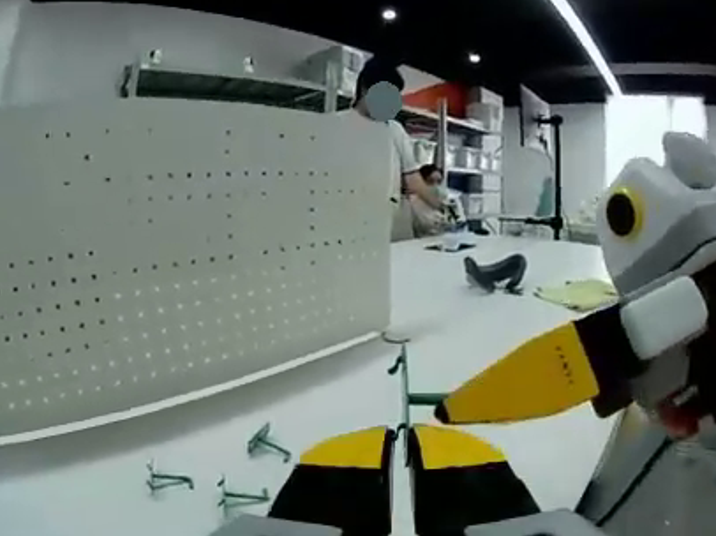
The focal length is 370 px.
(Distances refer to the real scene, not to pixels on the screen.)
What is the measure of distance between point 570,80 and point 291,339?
6.00m

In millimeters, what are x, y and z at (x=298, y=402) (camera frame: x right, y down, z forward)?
(-77, 171, 449)

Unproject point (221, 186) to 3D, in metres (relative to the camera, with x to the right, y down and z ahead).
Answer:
(-0.171, -0.100, 0.435)

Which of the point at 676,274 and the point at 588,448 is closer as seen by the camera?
the point at 676,274

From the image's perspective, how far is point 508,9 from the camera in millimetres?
2990

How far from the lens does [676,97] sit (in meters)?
3.51

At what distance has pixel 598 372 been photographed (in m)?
0.10

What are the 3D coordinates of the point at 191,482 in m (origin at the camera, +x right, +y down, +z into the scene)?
(-0.165, 0.205, 0.290)

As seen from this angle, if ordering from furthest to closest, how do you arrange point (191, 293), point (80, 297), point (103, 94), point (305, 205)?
point (103, 94) → point (305, 205) → point (191, 293) → point (80, 297)

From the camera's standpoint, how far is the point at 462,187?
4.51m

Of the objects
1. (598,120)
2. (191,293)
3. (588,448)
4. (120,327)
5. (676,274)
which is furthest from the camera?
(598,120)

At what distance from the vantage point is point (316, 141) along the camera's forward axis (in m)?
0.52

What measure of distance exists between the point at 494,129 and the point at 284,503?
5.22 meters

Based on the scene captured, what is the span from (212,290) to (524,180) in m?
5.19

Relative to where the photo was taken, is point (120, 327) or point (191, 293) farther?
point (191, 293)

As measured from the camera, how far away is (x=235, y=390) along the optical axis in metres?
0.47

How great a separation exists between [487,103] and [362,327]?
4921 millimetres

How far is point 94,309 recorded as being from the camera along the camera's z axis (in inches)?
13.59

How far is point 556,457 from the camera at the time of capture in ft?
1.00

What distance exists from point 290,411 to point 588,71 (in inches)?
221.57

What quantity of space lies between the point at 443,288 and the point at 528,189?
4519 millimetres

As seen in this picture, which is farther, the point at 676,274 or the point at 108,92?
the point at 108,92

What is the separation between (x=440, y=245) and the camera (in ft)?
5.49
